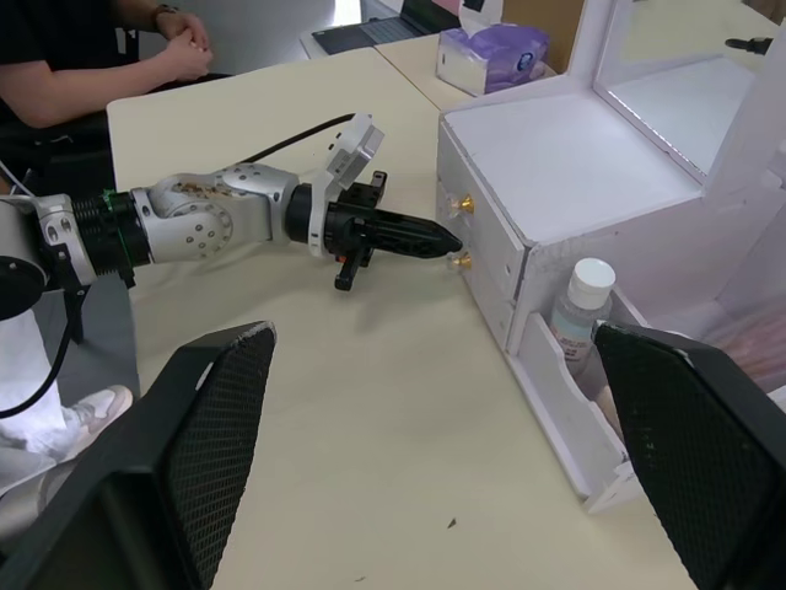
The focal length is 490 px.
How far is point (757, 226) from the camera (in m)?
0.33
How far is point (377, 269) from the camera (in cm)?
42.1
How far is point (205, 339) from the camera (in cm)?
8.0
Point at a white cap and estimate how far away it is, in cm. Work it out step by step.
Pixel: (593, 279)
Edge pixels: (580, 307), (601, 260)
Size in pixels = √((601 − 580)² + (307 − 260)²) = 51 px
True size ≈ 2.9 cm
Depth = focal length × true size / size in pixels = 490 × 2.9 / 51 = 27.9 cm
